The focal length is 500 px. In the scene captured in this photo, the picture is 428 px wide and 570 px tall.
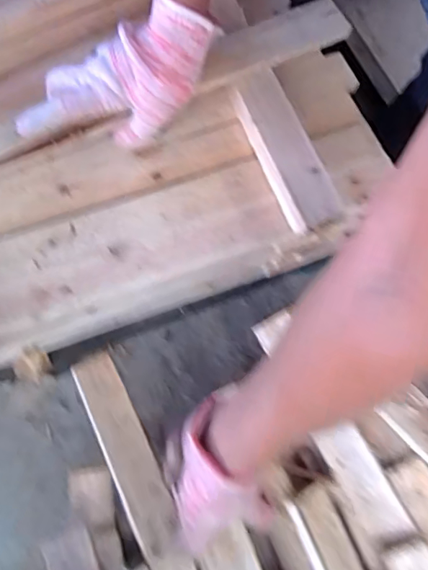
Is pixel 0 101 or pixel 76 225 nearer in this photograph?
pixel 76 225

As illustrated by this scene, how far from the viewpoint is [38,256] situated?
0.424m

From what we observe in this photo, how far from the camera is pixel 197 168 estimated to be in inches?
18.40

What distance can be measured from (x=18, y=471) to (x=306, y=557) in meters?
0.411

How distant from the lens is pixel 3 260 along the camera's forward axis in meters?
0.422

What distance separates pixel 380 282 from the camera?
0.234 metres

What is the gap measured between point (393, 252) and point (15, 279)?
312 millimetres

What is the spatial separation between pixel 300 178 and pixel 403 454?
276mm

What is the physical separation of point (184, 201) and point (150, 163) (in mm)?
49

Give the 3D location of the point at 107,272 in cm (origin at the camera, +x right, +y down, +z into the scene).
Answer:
(-9.3, -1.2, 42.9)

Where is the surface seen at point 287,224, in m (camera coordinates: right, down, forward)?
(0.066, -0.056, 0.455)

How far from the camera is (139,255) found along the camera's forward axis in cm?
43.6

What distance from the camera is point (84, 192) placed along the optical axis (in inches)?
17.64

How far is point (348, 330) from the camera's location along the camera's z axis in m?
0.254

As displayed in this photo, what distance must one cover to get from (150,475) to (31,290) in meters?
0.213

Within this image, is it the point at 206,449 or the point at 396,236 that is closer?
the point at 396,236

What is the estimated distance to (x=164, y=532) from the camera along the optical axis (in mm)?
472

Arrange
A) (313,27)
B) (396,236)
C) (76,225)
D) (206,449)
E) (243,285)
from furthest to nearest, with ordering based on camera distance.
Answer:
1. (243,285)
2. (313,27)
3. (76,225)
4. (206,449)
5. (396,236)

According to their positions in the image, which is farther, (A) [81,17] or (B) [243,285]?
(B) [243,285]

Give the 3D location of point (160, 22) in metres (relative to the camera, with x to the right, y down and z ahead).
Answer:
(-0.044, -0.214, 0.390)

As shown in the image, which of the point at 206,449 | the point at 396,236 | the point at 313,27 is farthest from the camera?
the point at 313,27

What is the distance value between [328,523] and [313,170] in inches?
12.50

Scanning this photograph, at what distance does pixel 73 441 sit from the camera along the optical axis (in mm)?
695
